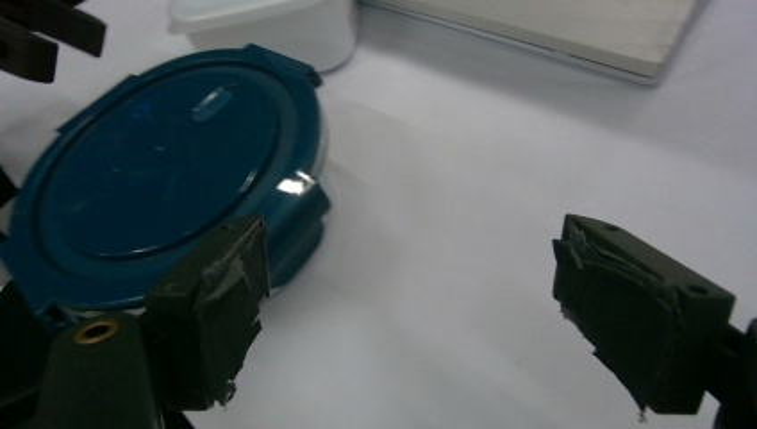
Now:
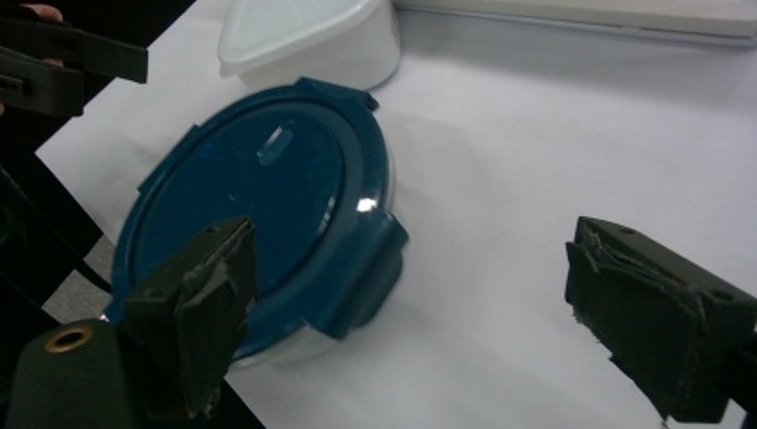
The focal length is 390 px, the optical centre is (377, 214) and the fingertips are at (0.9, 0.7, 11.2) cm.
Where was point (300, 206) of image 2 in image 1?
[227, 163]
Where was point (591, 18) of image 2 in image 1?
[530, 39]
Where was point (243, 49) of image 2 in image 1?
[196, 9]
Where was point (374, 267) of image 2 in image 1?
[292, 227]
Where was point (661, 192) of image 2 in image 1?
[566, 198]
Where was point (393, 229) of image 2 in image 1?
[316, 195]
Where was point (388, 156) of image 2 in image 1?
[322, 128]
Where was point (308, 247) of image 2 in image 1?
[229, 202]
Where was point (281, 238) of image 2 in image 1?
[201, 190]
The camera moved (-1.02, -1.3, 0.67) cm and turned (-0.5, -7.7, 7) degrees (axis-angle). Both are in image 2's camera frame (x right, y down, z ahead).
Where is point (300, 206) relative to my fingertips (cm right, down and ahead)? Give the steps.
In image 1: (227, 163)
Lens distortion: small
Without the rotation = (227, 163) rotated by (0.5, 7.7, -7) degrees = (279, 177)
Shift in y = 177 − 206 = -29 px
Pixels from centre = 177 − 214 = -37 px
Depth = (focal length × move down − pixels from centre × move ahead) ÷ shift = (390 × (-1.3) − (-37) × 0.67) ÷ (-29) = (-507 − (-24.79)) ÷ (-29) = -482.21 ÷ (-29) = 16.6 cm
Right of the camera = (x − centre x) × depth ÷ focal length = (300 − 377) × 16.6 ÷ 390 = -3.3 cm
Down from the camera = (y − centre y) × depth ÷ focal length = (206 − 214) × 16.6 ÷ 390 = -0.3 cm
From the fingertips = (right, down, depth) − fingertips = (-3.3, -0.3, 16.6) − (0.9, 0.7, 11.2) = (-4.2, -1.0, 5.4) cm
Between the fingers? no
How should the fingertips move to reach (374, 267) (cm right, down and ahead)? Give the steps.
In image 1: (292, 227)
Lens distortion: small
Without the rotation = (292, 227) rotated by (0.5, 7.7, -7) degrees = (347, 230)
Shift in y = 230 − 267 = -37 px
Pixels from centre = 230 − 214 = 16 px
Depth = (focal length × move down − pixels from centre × move ahead) ÷ shift = (390 × (-1.3) − 16 × 0.67) ÷ (-37) = (-507 − 10.72) ÷ (-37) = -517.72 ÷ (-37) = 14.0 cm
Right of the camera = (x − centre x) × depth ÷ focal length = (374 − 377) × 14.0 ÷ 390 = -0.1 cm
Down from the camera = (y − centre y) × depth ÷ focal length = (267 − 214) × 14.0 ÷ 390 = 1.9 cm
From the fingertips = (right, down, depth) − fingertips = (-0.1, 1.9, 14.0) − (0.9, 0.7, 11.2) = (-1.0, 1.2, 2.8) cm
Between the fingers? no
